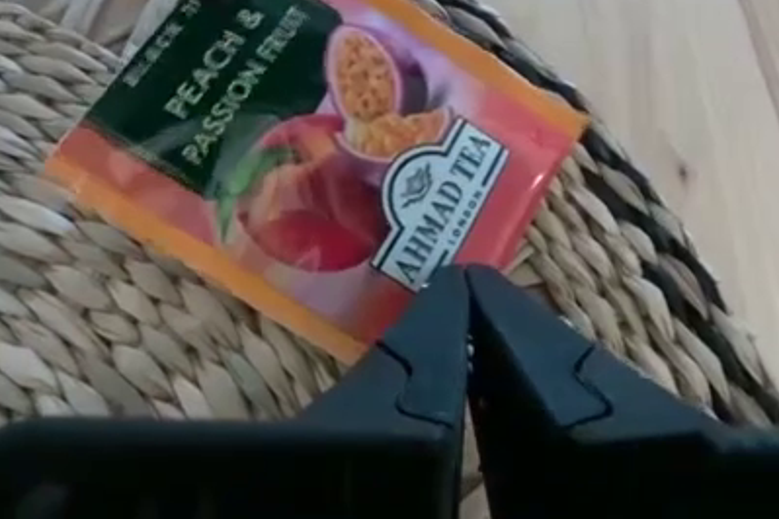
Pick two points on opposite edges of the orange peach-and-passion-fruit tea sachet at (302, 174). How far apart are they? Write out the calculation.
Physical size ~ 6.3 cm
Edge pixels: (225, 285), (419, 9)
Size in pixels = sqrt((419 - 225)**2 + (285 - 9)**2) = 337 px
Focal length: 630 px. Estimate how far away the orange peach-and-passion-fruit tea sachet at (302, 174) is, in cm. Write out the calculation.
Distance = focal length * physical size / size in pixels = 630 * 6.3 / 337 = 11.8 cm
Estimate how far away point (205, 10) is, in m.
0.12
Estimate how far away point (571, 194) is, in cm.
12.6
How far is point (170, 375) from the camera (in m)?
0.10
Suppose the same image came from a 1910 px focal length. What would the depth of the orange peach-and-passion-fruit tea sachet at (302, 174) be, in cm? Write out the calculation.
Distance = focal length * physical size / size in pixels = 1910 * 6.3 / 337 = 35.7 cm
